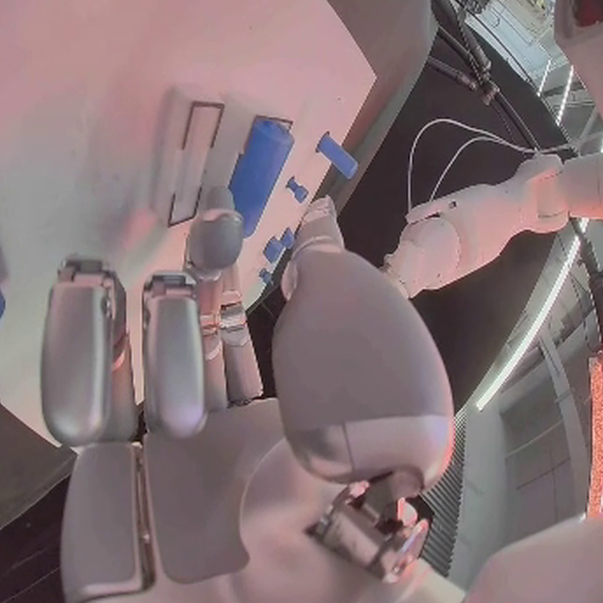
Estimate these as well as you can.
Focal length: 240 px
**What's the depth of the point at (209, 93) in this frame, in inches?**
Estimated at 3.3 inches.

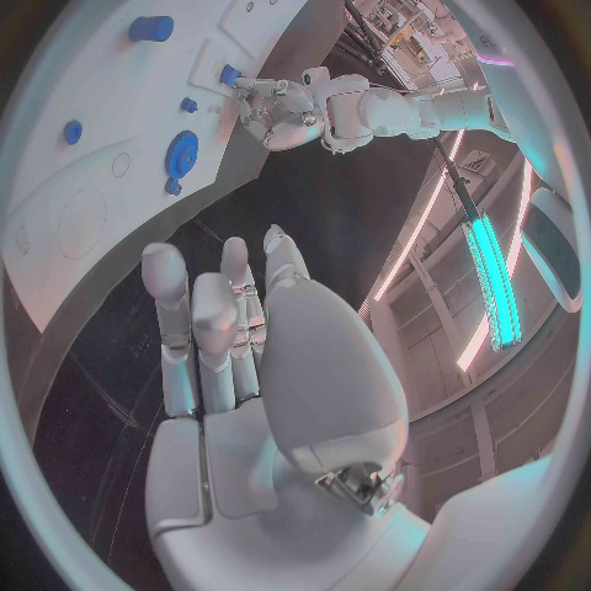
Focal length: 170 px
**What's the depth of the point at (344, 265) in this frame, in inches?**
Estimated at 43.8 inches.

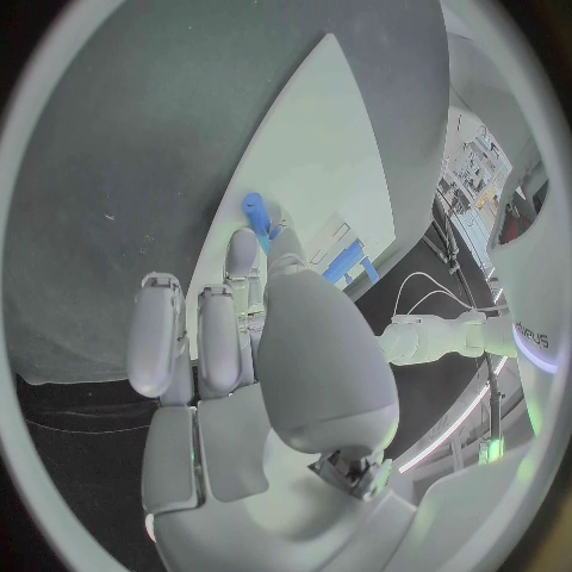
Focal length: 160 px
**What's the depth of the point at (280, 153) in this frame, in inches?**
Estimated at 3.5 inches.

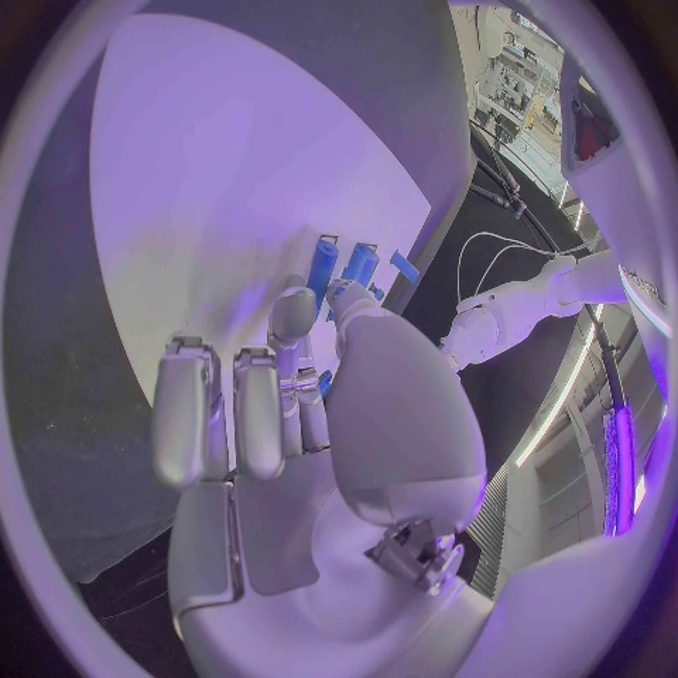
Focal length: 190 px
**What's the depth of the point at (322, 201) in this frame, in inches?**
Estimated at 4.4 inches.

